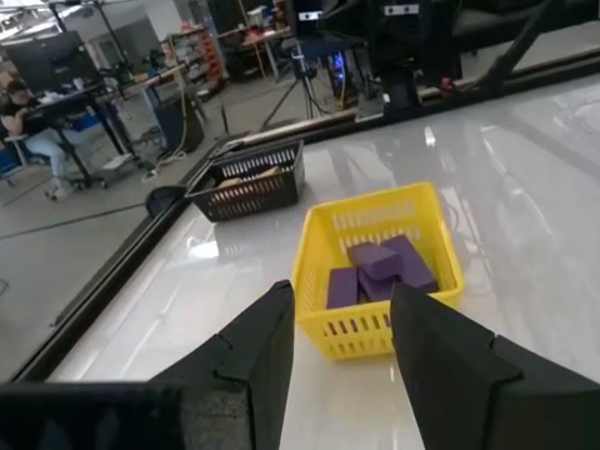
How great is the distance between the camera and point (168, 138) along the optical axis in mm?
5102

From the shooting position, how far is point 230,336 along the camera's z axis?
0.073m

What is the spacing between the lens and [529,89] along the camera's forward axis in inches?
25.49

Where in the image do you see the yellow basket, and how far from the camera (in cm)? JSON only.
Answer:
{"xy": [316, 270], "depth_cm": 34.5}

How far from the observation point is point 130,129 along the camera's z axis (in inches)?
217.53

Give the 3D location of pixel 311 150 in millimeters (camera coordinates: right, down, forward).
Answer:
(22, -136, 744)

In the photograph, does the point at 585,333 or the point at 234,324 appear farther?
the point at 585,333

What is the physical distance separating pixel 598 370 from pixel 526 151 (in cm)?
33.0

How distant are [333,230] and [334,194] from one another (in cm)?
16.5

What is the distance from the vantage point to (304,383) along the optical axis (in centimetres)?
29.4

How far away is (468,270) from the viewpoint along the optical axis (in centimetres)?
34.6

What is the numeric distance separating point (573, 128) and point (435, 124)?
205 millimetres

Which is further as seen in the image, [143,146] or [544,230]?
[143,146]

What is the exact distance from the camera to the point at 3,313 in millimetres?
2873

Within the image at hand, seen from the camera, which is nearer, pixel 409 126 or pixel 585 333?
pixel 585 333

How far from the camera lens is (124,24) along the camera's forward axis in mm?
4666

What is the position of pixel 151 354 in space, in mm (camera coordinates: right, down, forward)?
(-136, 119, 372)

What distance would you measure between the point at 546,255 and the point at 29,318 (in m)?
3.152
